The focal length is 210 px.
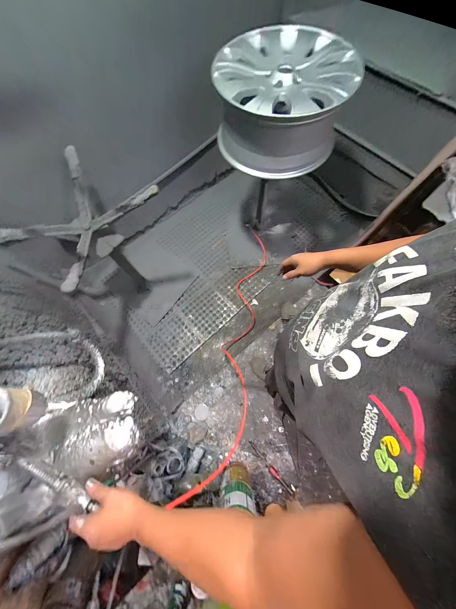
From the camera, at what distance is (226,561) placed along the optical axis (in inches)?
11.45

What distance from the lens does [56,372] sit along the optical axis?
68.4 centimetres

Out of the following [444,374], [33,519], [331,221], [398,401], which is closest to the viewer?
[444,374]

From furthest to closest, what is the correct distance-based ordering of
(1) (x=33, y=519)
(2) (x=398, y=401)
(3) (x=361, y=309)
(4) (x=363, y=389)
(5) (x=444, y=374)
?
(1) (x=33, y=519)
(3) (x=361, y=309)
(4) (x=363, y=389)
(2) (x=398, y=401)
(5) (x=444, y=374)

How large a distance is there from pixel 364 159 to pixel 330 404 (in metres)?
1.595

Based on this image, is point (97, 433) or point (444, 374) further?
point (97, 433)

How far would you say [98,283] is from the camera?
5.106 feet

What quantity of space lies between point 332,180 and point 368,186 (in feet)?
0.861

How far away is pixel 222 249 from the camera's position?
1.608 metres

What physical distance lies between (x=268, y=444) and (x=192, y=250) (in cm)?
142.4

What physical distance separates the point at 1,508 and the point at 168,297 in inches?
48.88

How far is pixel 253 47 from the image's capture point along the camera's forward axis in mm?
766

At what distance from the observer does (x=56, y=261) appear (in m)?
1.365

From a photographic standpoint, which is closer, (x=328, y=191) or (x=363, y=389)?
(x=363, y=389)

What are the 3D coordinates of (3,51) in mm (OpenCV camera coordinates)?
(-741, -832, 689)

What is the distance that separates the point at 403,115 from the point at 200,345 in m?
1.621

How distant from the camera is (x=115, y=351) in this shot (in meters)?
1.285

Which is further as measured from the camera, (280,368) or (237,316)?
(237,316)

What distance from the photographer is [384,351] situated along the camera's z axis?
0.680ft

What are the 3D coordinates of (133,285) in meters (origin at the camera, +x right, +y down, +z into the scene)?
(-0.644, -0.129, 1.425)

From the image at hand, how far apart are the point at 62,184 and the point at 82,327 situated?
79.9cm

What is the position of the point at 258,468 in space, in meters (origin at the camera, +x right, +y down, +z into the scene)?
(0.171, 0.927, 1.180)

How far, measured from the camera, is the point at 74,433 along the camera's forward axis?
48.6cm
